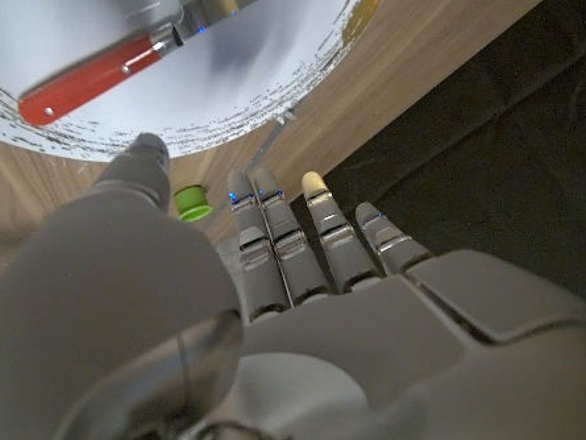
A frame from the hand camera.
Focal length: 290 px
The estimated depth of pixel [239, 153] from the camera is thirty-six centimetres.
The range from the camera to the plate at [254, 77] is twenty-four centimetres.
Comparing how far the red handle at [96, 86] and the green bottle cap at [190, 204] are from the camera, the farther is the green bottle cap.
